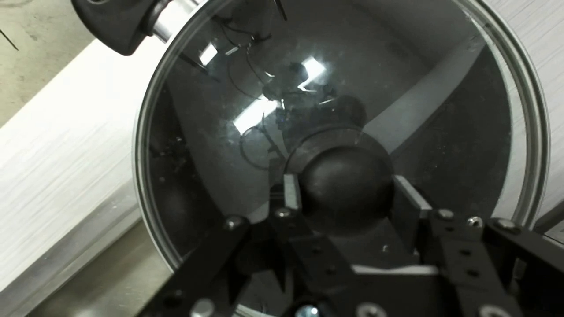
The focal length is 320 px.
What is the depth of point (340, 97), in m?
0.195
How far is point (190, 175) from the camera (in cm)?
21.9
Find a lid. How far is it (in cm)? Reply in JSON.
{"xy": [380, 77], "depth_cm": 19.1}
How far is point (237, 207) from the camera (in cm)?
21.8
